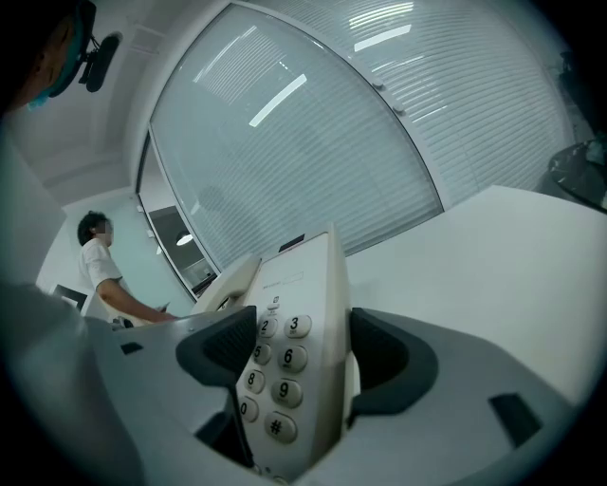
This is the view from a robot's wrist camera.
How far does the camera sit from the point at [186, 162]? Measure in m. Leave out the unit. 0.578
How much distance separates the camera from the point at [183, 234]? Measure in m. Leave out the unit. 1.802
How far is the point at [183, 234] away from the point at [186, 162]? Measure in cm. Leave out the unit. 175.2
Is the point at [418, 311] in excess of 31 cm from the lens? nope
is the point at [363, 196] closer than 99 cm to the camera yep
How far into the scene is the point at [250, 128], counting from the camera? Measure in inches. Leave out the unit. 16.7
